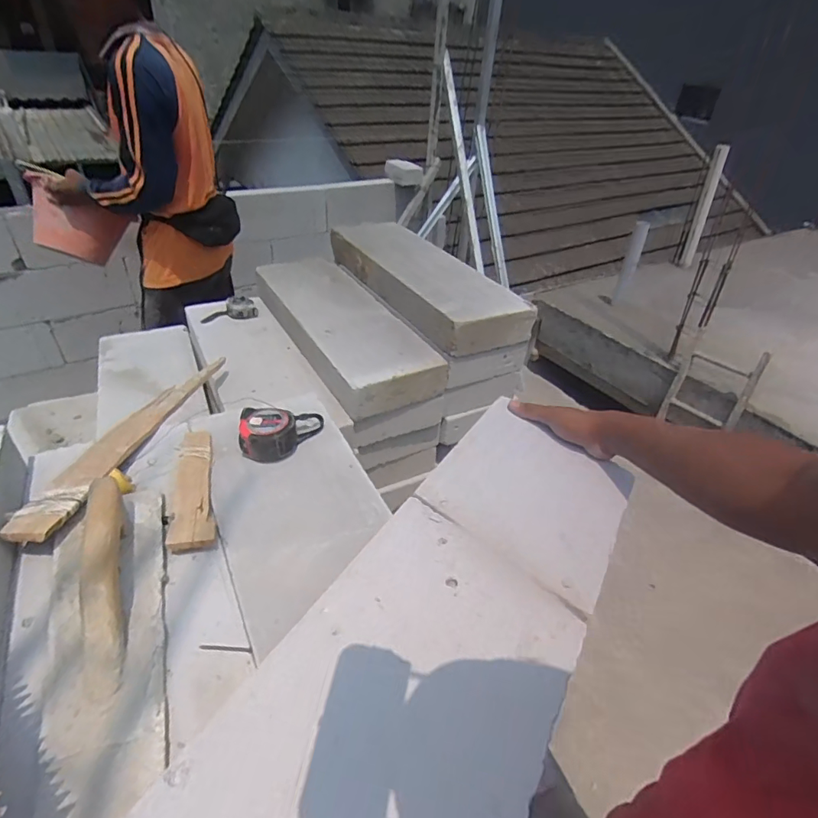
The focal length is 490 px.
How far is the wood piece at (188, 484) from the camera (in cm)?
61.0
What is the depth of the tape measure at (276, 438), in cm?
69.0
